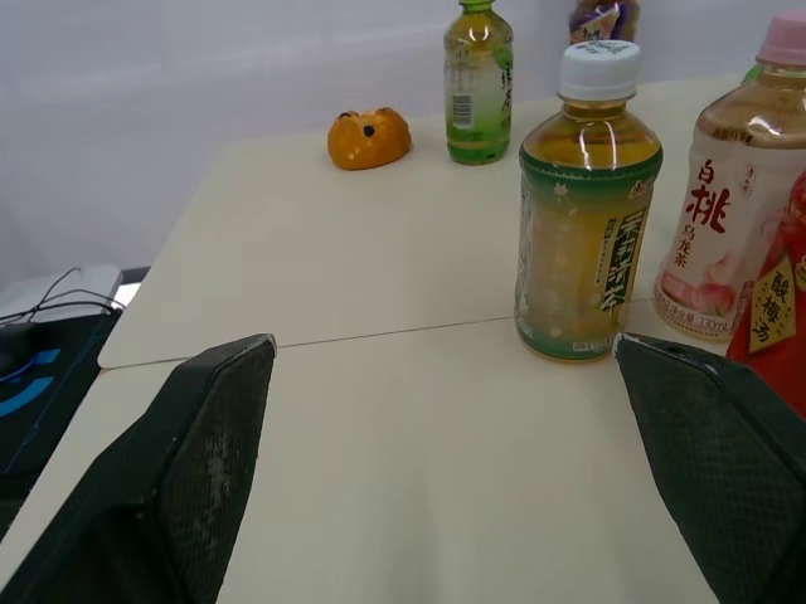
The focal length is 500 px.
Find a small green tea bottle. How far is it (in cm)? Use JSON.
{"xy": [586, 227], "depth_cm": 21.4}
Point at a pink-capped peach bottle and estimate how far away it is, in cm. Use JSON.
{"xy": [742, 189], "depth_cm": 22.1}
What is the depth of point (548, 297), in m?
0.248
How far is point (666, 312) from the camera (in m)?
0.283
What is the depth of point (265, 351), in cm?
9.7
